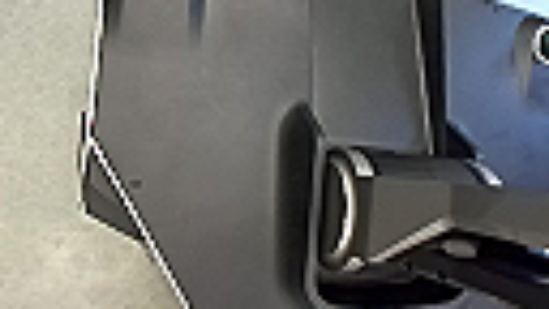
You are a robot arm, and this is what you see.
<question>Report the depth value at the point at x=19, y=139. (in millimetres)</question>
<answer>647</answer>
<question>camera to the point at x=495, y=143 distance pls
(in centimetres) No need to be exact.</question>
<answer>53</answer>
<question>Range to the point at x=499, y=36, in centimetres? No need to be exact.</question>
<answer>56</answer>
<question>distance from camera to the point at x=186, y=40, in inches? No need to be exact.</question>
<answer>16</answer>
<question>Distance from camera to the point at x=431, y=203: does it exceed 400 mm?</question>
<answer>No</answer>
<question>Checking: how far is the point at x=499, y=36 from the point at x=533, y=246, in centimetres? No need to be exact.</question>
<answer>42</answer>
